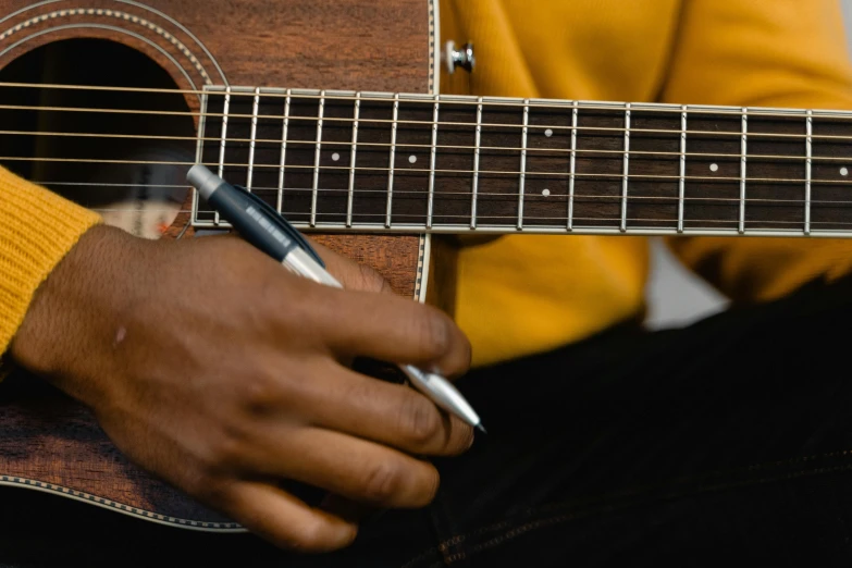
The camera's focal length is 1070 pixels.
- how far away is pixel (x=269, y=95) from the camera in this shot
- I'd estimate 0.440 meters.
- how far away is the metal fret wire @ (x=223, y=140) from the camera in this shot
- I'd estimate 0.439 meters.
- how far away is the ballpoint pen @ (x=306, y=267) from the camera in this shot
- I'd estimate 0.371 meters.
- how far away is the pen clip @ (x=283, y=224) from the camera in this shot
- I'd estimate 0.377 meters.
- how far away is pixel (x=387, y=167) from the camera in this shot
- I'd estimate 0.436 meters.
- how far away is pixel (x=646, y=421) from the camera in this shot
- I'd estimate 0.468 meters.
